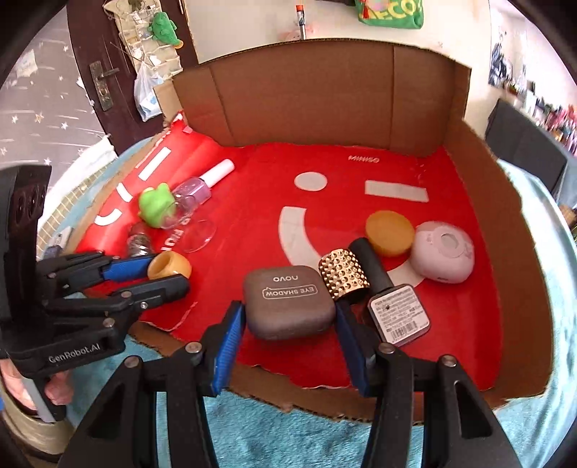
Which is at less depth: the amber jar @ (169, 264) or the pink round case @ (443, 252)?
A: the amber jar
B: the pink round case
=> B
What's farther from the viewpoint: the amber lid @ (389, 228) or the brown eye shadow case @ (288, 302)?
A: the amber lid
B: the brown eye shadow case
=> A
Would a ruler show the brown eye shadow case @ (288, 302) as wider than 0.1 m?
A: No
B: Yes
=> A
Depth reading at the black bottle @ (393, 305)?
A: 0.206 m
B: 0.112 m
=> B
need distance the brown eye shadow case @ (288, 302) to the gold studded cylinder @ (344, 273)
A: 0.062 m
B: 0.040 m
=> B
